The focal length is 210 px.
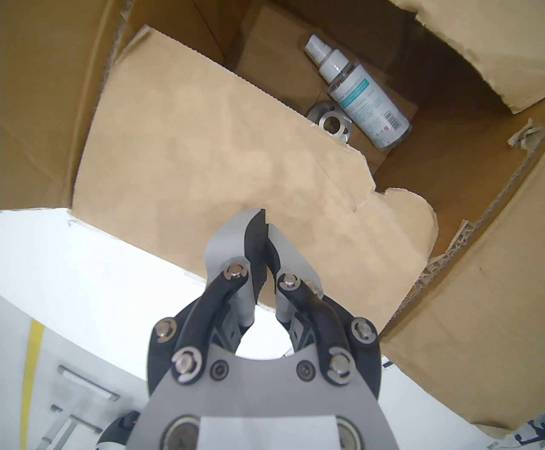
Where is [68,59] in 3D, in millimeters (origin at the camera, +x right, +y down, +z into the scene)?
(-90, -77, 82)

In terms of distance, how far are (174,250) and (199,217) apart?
28 mm

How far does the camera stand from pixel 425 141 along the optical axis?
196 millimetres

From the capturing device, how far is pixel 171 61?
0.096 m

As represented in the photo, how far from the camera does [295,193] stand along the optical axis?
4.76 inches

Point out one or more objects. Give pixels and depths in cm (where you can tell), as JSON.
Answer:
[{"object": "clear plastic spray bottle", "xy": [358, 96]}, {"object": "white-and-teal paper label", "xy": [369, 111], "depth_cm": 20.1}]

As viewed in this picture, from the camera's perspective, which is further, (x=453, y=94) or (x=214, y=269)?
(x=453, y=94)

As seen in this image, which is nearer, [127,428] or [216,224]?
[216,224]

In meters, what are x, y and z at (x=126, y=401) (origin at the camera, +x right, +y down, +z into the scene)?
(-1.023, 1.280, 1.378)

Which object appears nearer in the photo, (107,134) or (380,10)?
(107,134)

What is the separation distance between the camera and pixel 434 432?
840 millimetres

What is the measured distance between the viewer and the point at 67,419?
4.075ft

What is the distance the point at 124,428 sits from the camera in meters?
1.261

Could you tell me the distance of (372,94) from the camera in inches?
7.62

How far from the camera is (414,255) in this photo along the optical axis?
0.455 ft

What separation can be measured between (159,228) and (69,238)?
313mm

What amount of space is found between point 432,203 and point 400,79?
164 mm

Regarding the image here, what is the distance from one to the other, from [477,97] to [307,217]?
0.598 ft
